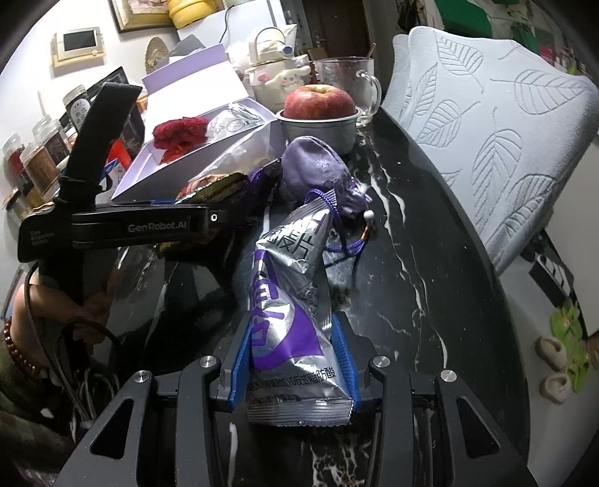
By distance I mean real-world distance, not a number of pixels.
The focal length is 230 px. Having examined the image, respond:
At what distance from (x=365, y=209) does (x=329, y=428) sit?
5.93 inches

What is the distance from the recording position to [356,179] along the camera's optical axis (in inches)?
8.59

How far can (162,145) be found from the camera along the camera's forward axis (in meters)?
0.314

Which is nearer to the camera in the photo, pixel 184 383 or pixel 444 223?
pixel 184 383

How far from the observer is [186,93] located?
1.237 feet

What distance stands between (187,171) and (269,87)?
0.794 ft

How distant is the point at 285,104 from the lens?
0.213 meters

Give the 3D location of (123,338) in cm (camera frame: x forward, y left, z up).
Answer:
(15.2, 15.1, -7.3)

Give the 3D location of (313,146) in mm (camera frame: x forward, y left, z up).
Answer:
(157, -14, 80)

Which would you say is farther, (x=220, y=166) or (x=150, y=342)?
(x=220, y=166)

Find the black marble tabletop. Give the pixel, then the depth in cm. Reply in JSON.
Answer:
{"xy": [411, 232], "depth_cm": 16.4}

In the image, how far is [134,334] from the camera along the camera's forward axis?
15.3 cm

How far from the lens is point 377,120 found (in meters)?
0.319

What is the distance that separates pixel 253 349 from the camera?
0.090 meters

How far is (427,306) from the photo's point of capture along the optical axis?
126mm

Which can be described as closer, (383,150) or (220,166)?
(220,166)

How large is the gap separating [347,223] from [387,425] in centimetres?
15.5

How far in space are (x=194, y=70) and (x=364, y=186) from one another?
1.798ft
